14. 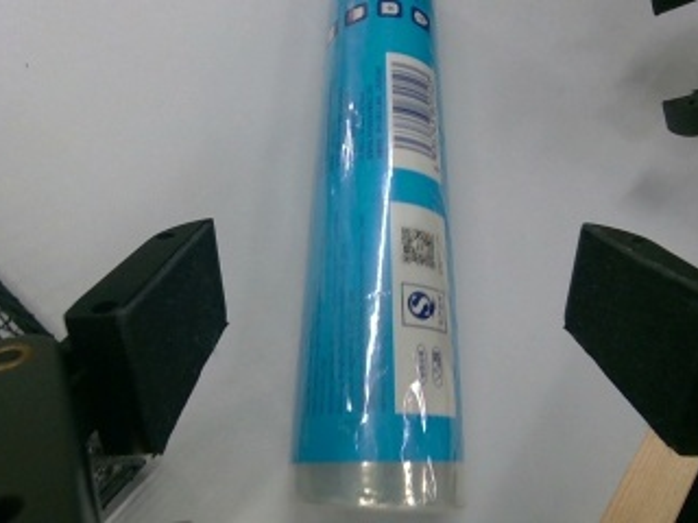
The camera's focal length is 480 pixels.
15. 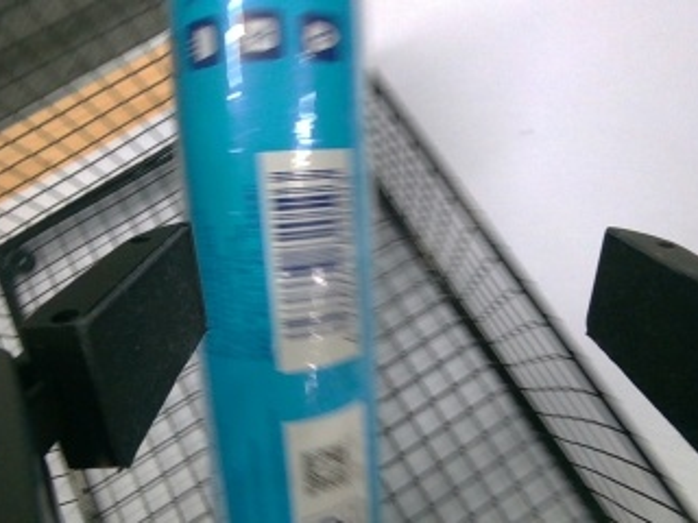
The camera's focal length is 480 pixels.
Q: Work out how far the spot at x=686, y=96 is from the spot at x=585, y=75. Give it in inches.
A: Roughly 2.1 in
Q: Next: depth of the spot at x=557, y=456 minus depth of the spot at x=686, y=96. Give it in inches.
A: Roughly -1.4 in
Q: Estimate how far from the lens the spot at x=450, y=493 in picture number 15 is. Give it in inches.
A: Roughly 8.5 in
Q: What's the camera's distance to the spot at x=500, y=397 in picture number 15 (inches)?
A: Roughly 8.8 in
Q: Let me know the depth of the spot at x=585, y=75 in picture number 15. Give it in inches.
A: Roughly 10.2 in
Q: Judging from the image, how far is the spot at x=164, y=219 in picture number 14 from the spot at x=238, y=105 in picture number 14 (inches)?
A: Roughly 3.1 in
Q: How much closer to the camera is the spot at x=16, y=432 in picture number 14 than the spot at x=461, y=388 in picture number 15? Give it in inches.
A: 6.7 in
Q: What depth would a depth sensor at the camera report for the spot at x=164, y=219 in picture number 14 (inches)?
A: Roughly 9.3 in
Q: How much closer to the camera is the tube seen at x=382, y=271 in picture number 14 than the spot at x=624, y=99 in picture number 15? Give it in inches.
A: 3.5 in
